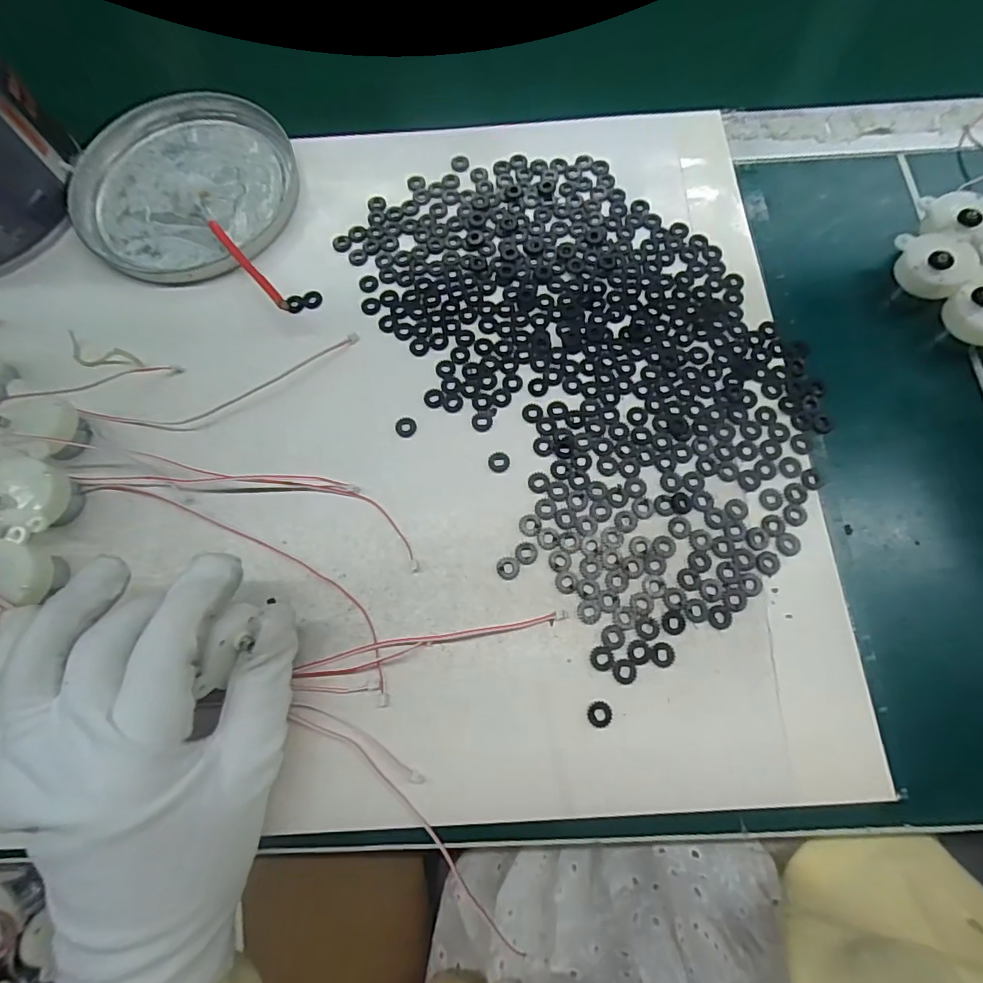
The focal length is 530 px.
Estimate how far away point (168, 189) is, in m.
0.315
